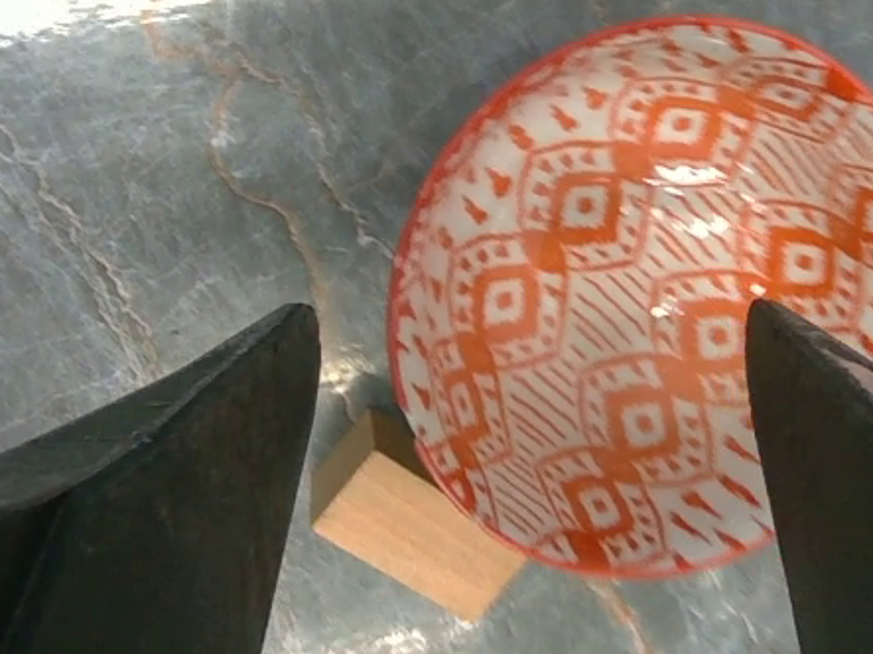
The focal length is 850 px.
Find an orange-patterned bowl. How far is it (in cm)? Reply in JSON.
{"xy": [680, 176], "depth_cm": 21.1}
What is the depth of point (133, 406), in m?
0.097
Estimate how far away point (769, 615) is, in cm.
26.5
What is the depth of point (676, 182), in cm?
21.2
